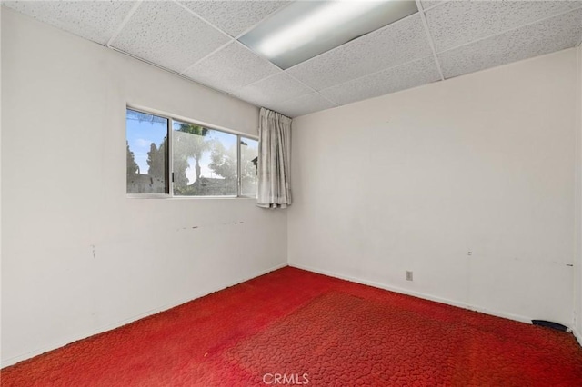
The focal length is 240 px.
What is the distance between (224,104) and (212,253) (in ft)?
6.34

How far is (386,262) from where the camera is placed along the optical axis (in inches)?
122

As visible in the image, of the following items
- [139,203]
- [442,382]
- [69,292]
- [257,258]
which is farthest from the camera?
[257,258]

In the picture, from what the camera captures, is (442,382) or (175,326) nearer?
(442,382)

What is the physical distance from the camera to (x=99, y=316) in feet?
6.77

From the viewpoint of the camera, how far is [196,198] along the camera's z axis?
283 centimetres

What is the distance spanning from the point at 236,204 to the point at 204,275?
980 mm

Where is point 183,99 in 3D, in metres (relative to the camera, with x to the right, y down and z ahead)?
(-1.21, -1.06, 2.68)

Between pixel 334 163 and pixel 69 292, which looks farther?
pixel 334 163

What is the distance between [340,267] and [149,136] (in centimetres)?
298

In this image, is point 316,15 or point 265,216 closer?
point 316,15

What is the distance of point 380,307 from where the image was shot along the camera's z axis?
8.47ft

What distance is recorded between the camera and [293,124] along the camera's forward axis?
4.05 meters

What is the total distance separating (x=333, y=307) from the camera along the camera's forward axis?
2586 millimetres

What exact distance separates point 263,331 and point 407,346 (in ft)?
3.95

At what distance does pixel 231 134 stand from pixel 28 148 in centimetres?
200

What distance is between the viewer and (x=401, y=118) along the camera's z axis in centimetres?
297

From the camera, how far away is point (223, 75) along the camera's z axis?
2.61 metres

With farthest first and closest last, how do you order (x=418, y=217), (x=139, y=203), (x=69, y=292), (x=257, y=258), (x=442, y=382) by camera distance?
(x=257, y=258) → (x=418, y=217) → (x=139, y=203) → (x=69, y=292) → (x=442, y=382)

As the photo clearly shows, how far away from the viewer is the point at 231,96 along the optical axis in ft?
10.5

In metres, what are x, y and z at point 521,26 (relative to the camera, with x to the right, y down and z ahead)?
(1.77, -1.28, 1.83)

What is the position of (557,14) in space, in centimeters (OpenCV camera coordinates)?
(191, -128, 170)

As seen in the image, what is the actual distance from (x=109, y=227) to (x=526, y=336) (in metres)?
3.77
